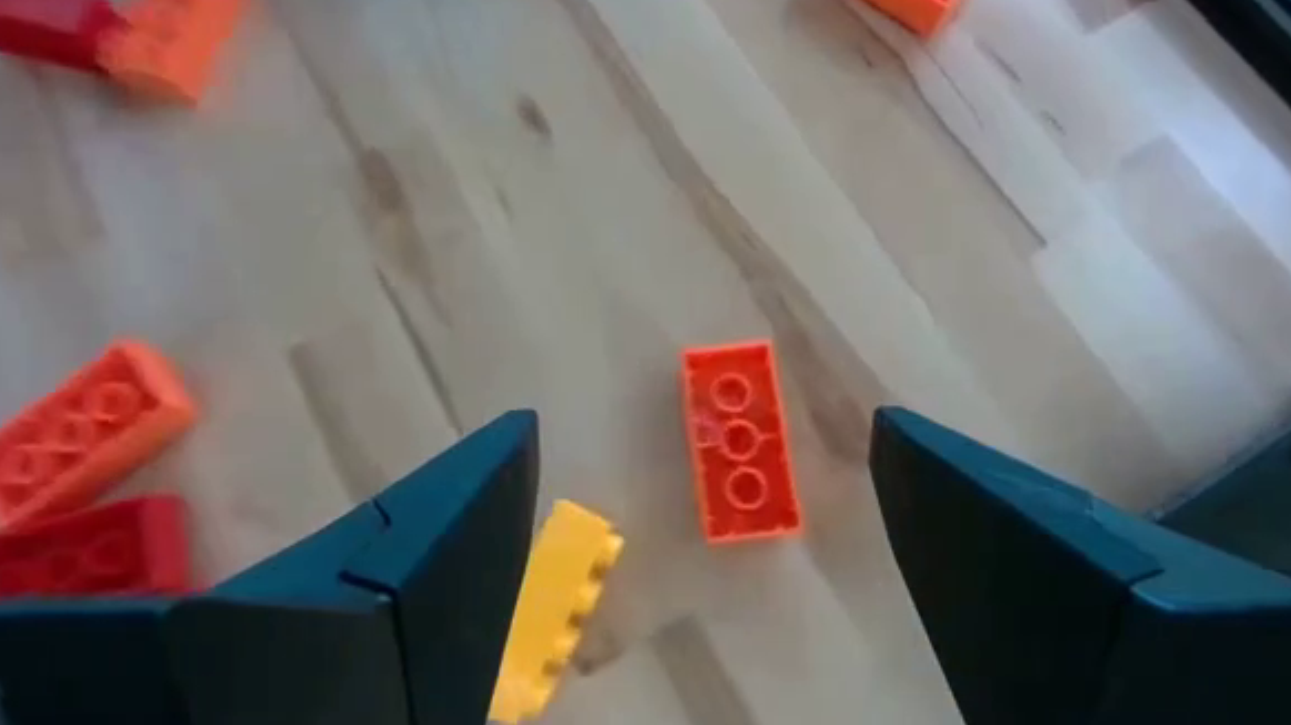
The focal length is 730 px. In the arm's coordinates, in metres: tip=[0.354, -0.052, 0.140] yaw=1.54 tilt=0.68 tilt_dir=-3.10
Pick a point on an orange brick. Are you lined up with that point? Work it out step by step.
Orange brick: pixel (741, 440)
Going straight down, the gripper lands at: (709, 508)
Offset right in the picture ~ 0.010 m
Offset up in the picture ~ 0.022 m
Picture right, in the arm's axes = (cos(yaw), sin(yaw)) = (cos(1.54), sin(1.54)) = (0.031, 1.000)
Picture up, in the arm's axes = (-sin(yaw), cos(yaw)) = (-1.000, 0.031)
Move = offset right * picture right + offset up * picture up = 0.010 * (0.031, 1.000) + 0.022 * (-1.000, 0.031) = (-0.022, 0.011) m
Goal = tip + move = (0.354, -0.052) + (-0.022, 0.011) = (0.332, -0.041) m
Length of the move = sqrt((-0.022)**2 + 0.011**2) = 0.025 m
Lined up (within 0.02 m)? 0.025 >= 0.02, so no
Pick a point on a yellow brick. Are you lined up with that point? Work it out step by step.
Yellow brick: pixel (553, 606)
Going straight down, the gripper lands at: (709, 508)
Offset right in the picture ~ -0.048 m
Offset up in the picture ~ -0.029 m
Picture right, in the arm's axes = (cos(yaw), sin(yaw)) = (cos(1.54), sin(1.54)) = (0.031, 1.000)
Picture up, in the arm's axes = (-sin(yaw), cos(yaw)) = (-1.000, 0.031)
Move = offset right * picture right + offset up * picture up = -0.048 * (0.031, 1.000) + (-0.029) * (-1.000, 0.031) = (0.028, -0.049) m
Goal = tip + move = (0.354, -0.052) + (0.028, -0.049) = (0.382, -0.101) m
Length of the move = sqrt(0.028**2 + (-0.049)**2) = 0.056 m
Lined up (within 0.02 m)? 0.056 >= 0.02, so no
